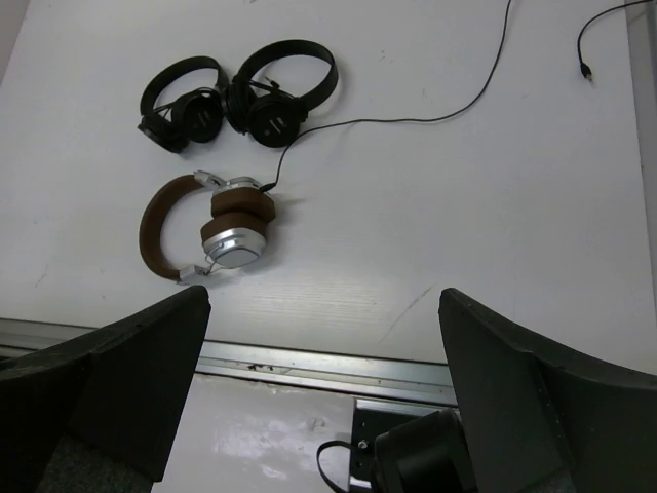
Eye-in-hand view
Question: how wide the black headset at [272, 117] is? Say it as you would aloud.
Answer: Seventeen centimetres

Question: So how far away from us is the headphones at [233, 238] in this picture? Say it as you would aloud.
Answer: Forty-eight centimetres

